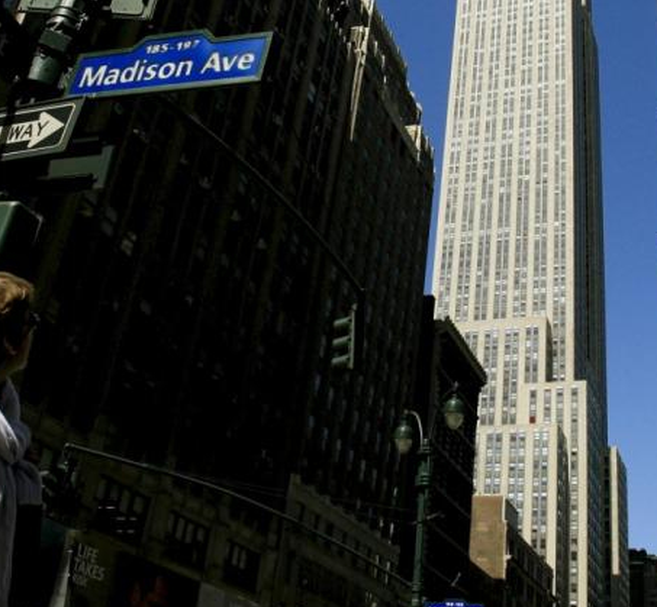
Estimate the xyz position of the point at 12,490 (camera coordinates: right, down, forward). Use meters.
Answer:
(-1.12, 0.66, 2.95)

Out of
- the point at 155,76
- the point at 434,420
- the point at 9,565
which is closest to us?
the point at 9,565

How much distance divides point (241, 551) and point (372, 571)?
20641 mm

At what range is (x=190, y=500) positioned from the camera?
4218cm

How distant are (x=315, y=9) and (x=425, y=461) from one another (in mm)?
52613

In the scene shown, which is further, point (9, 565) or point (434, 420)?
point (434, 420)

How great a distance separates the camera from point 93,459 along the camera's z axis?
36408mm

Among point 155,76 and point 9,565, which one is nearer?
point 9,565

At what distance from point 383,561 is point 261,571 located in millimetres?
20685

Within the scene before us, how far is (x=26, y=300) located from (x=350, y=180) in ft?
215

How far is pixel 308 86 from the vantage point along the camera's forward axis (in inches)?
2391

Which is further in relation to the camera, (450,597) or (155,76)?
(450,597)

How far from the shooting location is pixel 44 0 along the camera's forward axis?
6.74 metres

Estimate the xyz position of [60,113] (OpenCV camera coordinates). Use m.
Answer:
(-1.89, -1.34, 5.72)

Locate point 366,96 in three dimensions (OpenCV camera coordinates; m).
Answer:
(3.32, -18.43, 72.98)

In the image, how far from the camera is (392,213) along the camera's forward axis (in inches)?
3055

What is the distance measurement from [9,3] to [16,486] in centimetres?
4192

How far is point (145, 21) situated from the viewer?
22.8 feet

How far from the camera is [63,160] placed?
5.83 meters

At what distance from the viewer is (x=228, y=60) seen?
258 inches

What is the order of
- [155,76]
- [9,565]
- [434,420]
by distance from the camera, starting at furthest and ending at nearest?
[434,420] → [155,76] → [9,565]

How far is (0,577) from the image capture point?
9.24ft

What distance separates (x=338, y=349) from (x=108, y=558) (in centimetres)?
2427
